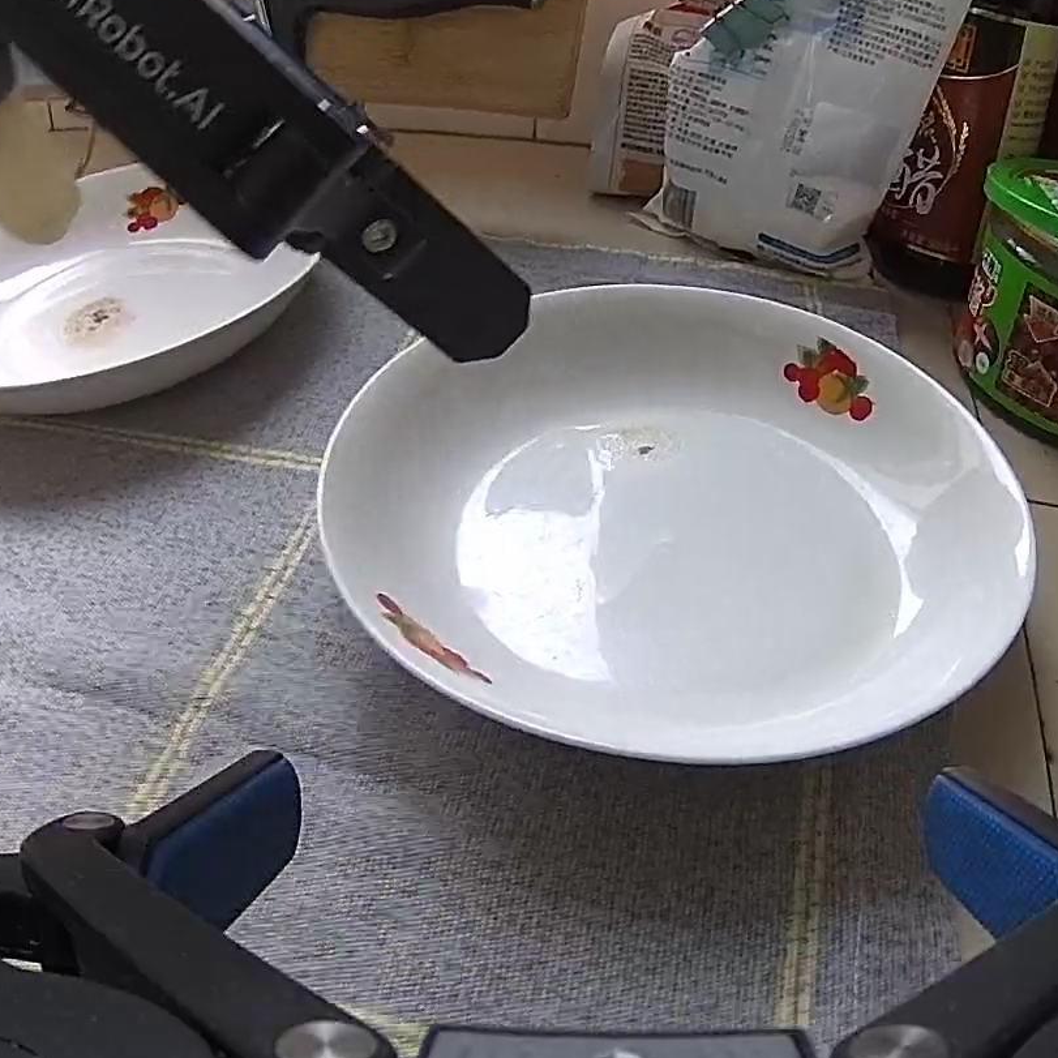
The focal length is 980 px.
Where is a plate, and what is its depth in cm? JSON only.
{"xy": [702, 526], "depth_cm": 27.8}
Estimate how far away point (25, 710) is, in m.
0.21
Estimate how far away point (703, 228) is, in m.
0.41
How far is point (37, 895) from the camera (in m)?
0.08
